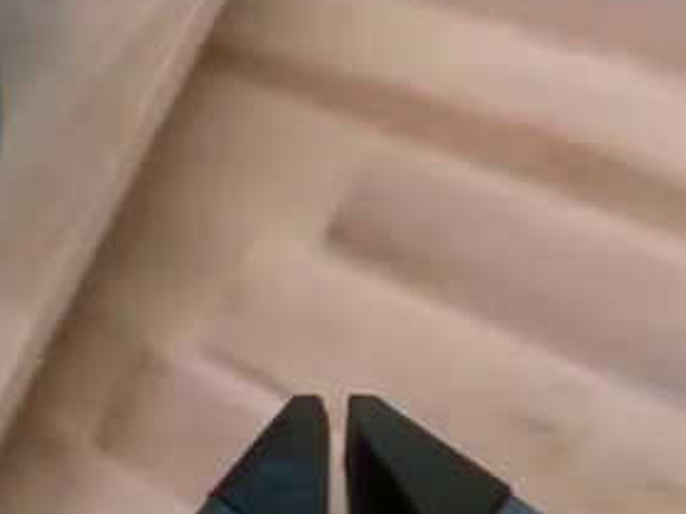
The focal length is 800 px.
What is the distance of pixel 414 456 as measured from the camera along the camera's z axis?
0.277 feet

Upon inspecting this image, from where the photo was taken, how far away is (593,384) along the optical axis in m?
0.238

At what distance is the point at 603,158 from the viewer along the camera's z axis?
0.251 meters

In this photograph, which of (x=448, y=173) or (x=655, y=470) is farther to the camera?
(x=448, y=173)

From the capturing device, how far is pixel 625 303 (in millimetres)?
241

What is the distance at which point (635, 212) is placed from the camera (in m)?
0.246

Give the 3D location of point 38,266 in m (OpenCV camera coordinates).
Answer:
(-0.090, 0.003, 0.226)

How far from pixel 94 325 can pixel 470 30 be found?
0.159m

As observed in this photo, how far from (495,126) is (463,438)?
0.098 metres

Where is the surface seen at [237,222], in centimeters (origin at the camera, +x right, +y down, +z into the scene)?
(-3.6, -1.1, 26.6)

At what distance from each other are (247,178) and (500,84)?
0.285ft

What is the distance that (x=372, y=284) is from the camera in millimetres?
255

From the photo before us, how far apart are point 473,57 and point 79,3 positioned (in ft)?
0.410

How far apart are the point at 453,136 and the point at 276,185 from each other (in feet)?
0.194

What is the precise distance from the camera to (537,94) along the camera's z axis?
258mm

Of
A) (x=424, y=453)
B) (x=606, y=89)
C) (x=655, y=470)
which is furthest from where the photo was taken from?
(x=606, y=89)

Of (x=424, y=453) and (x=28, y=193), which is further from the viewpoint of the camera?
(x=28, y=193)

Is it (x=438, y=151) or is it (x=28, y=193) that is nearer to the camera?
(x=28, y=193)

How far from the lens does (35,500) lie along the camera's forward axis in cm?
26.0

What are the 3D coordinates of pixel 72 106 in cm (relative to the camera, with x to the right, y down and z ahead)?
(-8.1, -4.5, 23.4)

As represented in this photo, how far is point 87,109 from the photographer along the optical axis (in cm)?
23.3

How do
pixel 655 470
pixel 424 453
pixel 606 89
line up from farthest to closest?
1. pixel 606 89
2. pixel 655 470
3. pixel 424 453

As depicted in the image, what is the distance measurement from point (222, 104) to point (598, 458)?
16.5 cm
